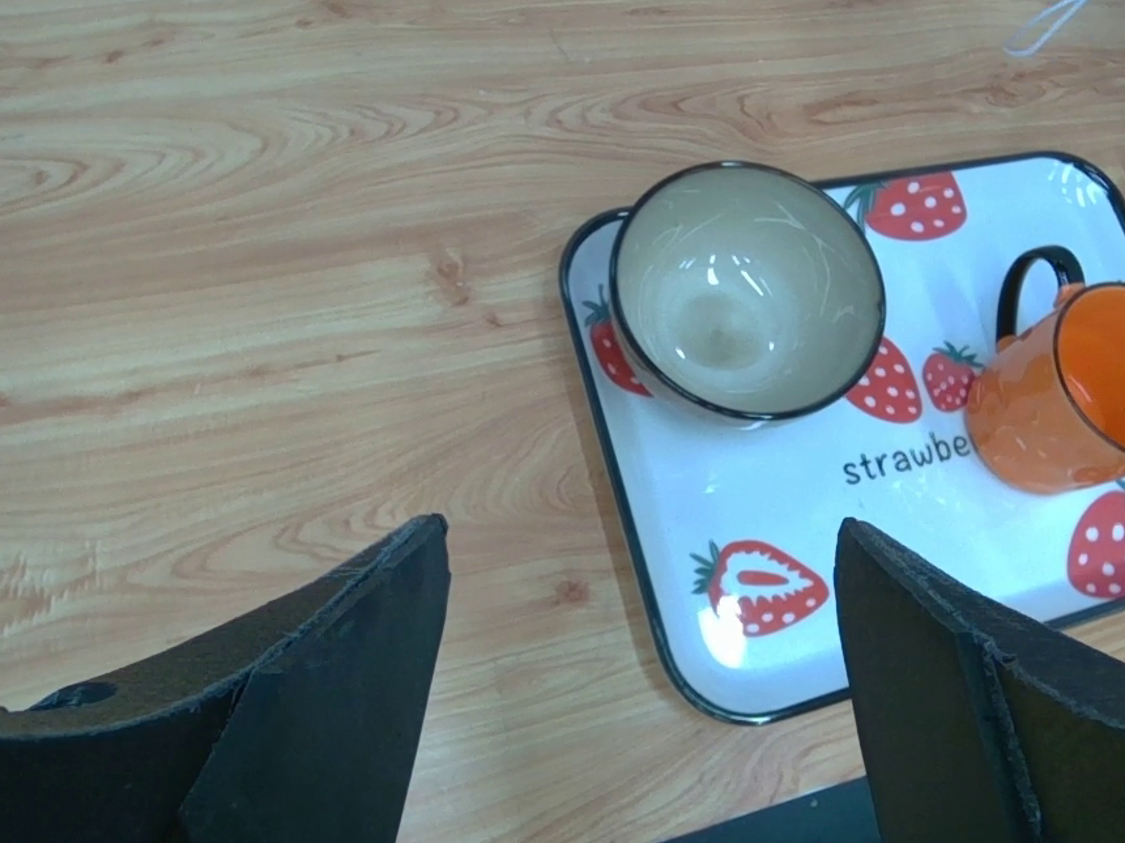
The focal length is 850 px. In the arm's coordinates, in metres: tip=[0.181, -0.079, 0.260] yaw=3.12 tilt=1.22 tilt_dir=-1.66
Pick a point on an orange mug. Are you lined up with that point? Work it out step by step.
Orange mug: at (1043, 428)
Where the gripper would land if lowered straight down: (541, 657)
Gap right in the picture ≈ 0.228 m
Gap up in the picture ≈ 0.107 m
Picture right, in the arm's axes = (cos(yaw), sin(yaw)) = (cos(3.12), sin(3.12)) = (-1.000, 0.022)
Picture up, in the arm's axes = (-sin(yaw), cos(yaw)) = (-0.022, -1.000)
Move = gap right · picture right + gap up · picture up = 0.228 · (-1.000, 0.022) + 0.107 · (-0.022, -1.000) = (-0.230, -0.102) m
Goal = tip + move = (0.181, -0.079) + (-0.230, -0.102) = (-0.049, -0.181) m
Distance to move = √((-0.230)² + (-0.102)²) = 0.252 m
Lined up (within 0.02 m)? 0.252 ≥ 0.02, so no
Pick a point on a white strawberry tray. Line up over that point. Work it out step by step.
White strawberry tray: at (734, 493)
Where the gripper would land if lowered straight down: (541, 657)
Gap right in the picture ≈ 0.092 m
Gap up in the picture ≈ 0.082 m
Picture right, in the arm's axes = (cos(yaw), sin(yaw)) = (cos(3.12), sin(3.12)) = (-1.000, 0.022)
Picture up, in the arm's axes = (-sin(yaw), cos(yaw)) = (-0.022, -1.000)
Move = gap right · picture right + gap up · picture up = 0.092 · (-1.000, 0.022) + 0.082 · (-0.022, -1.000) = (-0.094, -0.080) m
Goal = tip + move = (0.181, -0.079) + (-0.094, -0.080) = (0.087, -0.159) m
Distance to move = √((-0.094)² + (-0.080)²) = 0.123 m
Lined up before the move (within 0.02 m)? 0.123 ≥ 0.02, so no
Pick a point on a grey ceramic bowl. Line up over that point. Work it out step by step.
Grey ceramic bowl: at (746, 280)
Where the gripper would land if lowered straight down: (541, 657)
Gap right in the picture ≈ 0.094 m
Gap up in the picture ≈ 0.190 m
Picture right, in the arm's axes = (cos(yaw), sin(yaw)) = (cos(3.12), sin(3.12)) = (-1.000, 0.022)
Picture up, in the arm's axes = (-sin(yaw), cos(yaw)) = (-0.022, -1.000)
Move = gap right · picture right + gap up · picture up = 0.094 · (-1.000, 0.022) + 0.190 · (-0.022, -1.000) = (-0.098, -0.188) m
Goal = tip + move = (0.181, -0.079) + (-0.098, -0.188) = (0.083, -0.267) m
Distance to move = √((-0.098)² + (-0.188)²) = 0.212 m
Lined up before the move (within 0.02 m)? 0.212 ≥ 0.02, so no
